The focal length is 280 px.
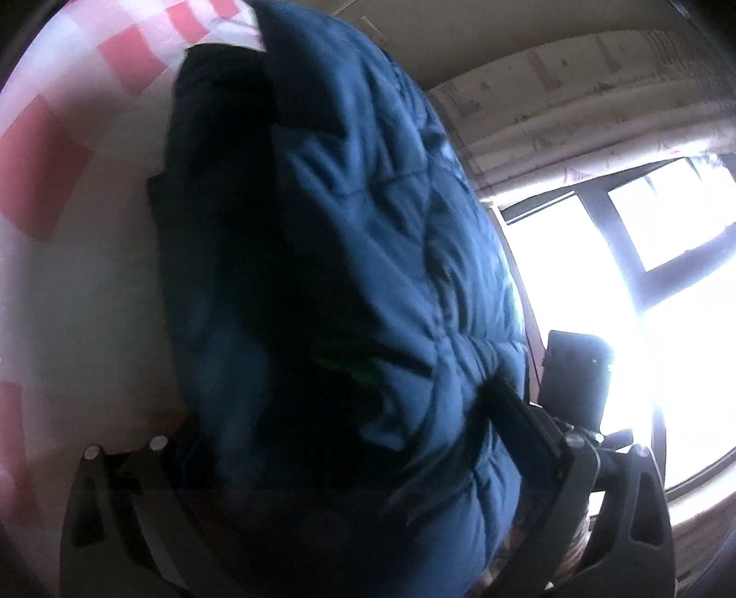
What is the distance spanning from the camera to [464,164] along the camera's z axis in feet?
2.743

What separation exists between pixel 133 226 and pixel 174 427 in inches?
3.47

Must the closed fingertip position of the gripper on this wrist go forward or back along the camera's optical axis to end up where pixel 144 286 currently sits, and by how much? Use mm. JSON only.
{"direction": "back", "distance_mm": 39}

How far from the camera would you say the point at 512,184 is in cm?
69.9

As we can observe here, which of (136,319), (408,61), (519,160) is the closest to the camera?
(136,319)

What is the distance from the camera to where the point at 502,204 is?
0.787m

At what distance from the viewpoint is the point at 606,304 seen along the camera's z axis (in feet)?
2.657

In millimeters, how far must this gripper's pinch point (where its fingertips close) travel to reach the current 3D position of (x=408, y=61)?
1257

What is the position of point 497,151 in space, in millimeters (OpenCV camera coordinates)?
(423, -492, 763)

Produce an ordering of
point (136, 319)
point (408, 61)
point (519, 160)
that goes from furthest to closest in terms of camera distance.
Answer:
point (408, 61) > point (519, 160) > point (136, 319)

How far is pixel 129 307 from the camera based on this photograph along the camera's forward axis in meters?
0.083

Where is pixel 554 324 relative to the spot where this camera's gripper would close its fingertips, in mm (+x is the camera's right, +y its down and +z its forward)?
(717, 52, 793)

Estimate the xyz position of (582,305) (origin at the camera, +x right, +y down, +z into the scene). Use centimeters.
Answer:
(82.9, 1.2, 86.9)

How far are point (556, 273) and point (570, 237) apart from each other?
17.6 cm

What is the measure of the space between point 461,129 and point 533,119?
0.274 m

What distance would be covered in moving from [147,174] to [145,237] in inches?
1.51

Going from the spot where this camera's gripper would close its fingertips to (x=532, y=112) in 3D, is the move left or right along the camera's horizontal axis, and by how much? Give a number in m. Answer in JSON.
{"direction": "right", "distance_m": 0.568}

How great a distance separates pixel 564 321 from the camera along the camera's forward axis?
2.963 feet

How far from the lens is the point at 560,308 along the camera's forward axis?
921 mm

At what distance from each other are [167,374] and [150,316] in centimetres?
2.5

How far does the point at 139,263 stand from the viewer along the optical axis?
0.301 feet

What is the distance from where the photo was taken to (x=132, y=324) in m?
0.083

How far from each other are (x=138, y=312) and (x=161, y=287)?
0.053ft

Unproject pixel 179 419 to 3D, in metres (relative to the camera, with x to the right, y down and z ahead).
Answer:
(-0.074, 0.046, 0.086)

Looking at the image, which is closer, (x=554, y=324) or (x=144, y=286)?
(x=144, y=286)

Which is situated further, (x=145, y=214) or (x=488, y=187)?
(x=488, y=187)

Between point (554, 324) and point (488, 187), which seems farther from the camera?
point (554, 324)
